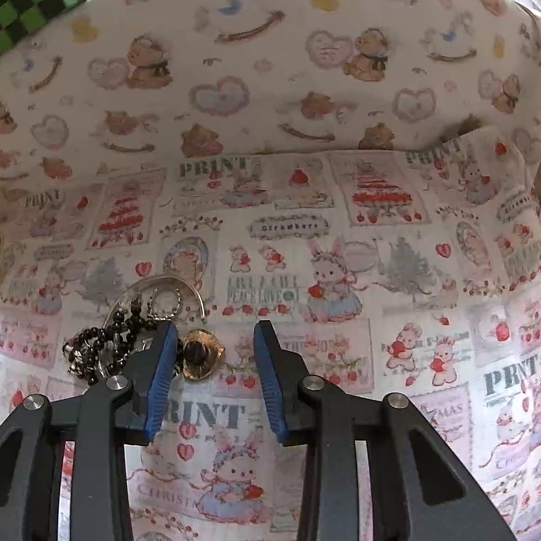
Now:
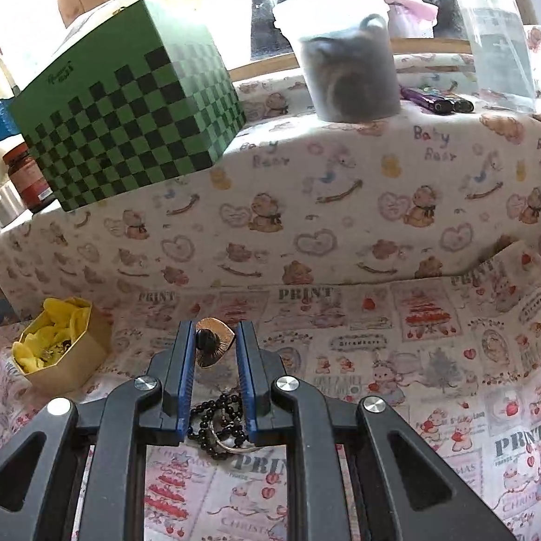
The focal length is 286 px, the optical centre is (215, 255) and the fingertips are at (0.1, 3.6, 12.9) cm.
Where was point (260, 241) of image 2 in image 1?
[145, 103]
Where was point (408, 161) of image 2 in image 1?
out of view
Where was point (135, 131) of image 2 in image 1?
out of view
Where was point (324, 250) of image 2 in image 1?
[232, 106]
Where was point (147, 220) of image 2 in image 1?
[10, 106]
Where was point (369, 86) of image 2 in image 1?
out of view
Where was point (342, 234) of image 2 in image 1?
[255, 83]
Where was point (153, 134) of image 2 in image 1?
out of view
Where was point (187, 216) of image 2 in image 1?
[52, 88]
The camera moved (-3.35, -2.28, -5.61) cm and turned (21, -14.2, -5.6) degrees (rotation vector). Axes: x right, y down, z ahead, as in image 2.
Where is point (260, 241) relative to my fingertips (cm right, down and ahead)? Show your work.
Match in image 1: (145, 103)
Lens distortion: too large to triangulate
Estimated depth: about 25.0 cm
Right of the camera = (x - centre x) * depth / focal length = (260 - 215) * 25.0 / 286 = 3.9 cm
Down from the camera = (y - centre y) * depth / focal length = (241 - 255) * 25.0 / 286 = -1.2 cm
From the fingertips = (right, down, depth) - fingertips = (3.9, -1.2, 25.0) - (0.1, 3.6, 12.9) = (3.8, -4.8, 12.1) cm
Is that point where the fingertips would close? no
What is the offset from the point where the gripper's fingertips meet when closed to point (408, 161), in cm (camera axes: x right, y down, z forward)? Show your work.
Match in image 1: out of view, so can't triangulate
Estimated depth: about 16.4 cm
Right of the camera: about 13.9 cm
Down from the camera: about -6.7 cm
From the fingertips = (right, down, depth) - fingertips = (13.9, -6.7, 16.4) - (0.1, 3.6, 12.9) = (13.8, -10.3, 3.5) cm
Is that point where the fingertips would close? no
